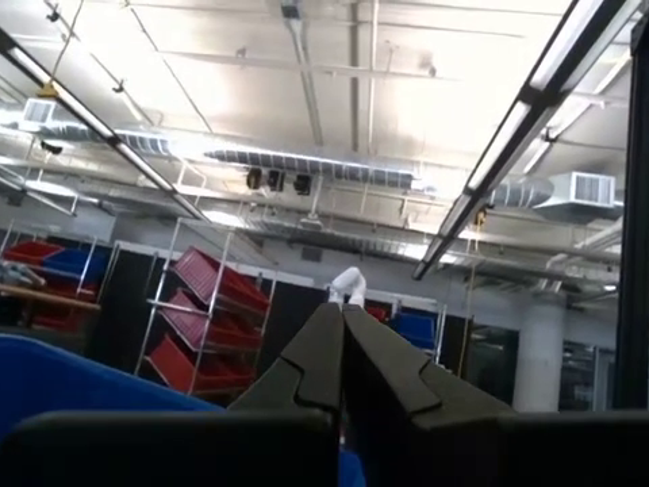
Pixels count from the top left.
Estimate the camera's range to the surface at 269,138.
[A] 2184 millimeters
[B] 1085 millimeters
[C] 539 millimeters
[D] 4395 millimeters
D
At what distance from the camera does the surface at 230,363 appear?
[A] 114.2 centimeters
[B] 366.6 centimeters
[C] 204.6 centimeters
B
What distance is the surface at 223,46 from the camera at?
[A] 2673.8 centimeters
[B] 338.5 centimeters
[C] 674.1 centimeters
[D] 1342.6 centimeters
B
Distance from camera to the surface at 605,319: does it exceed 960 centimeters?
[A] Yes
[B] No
B
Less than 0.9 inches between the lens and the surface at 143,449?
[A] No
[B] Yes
A
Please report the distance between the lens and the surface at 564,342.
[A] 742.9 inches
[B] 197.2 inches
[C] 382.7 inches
B
